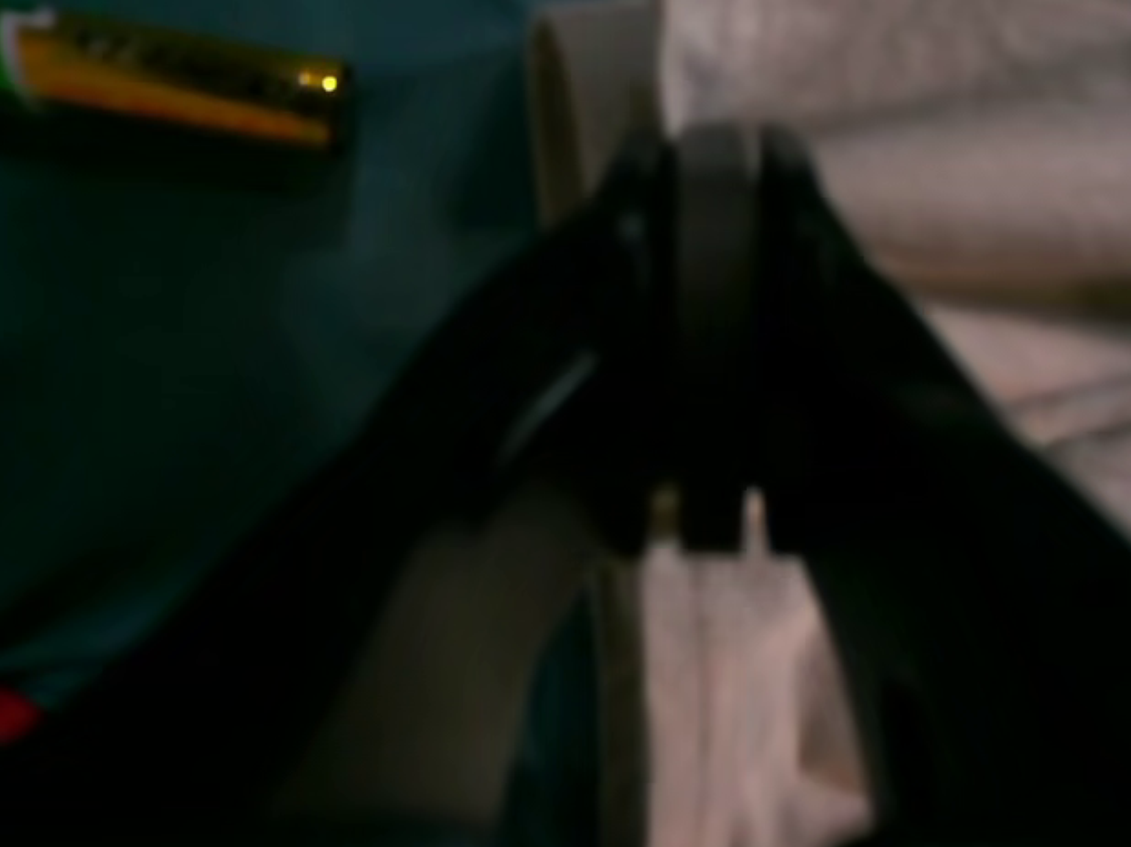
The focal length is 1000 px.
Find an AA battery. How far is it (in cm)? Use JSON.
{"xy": [150, 81], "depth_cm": 13.4}
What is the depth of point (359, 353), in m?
0.155
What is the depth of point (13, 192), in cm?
14.4
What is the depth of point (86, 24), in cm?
13.2
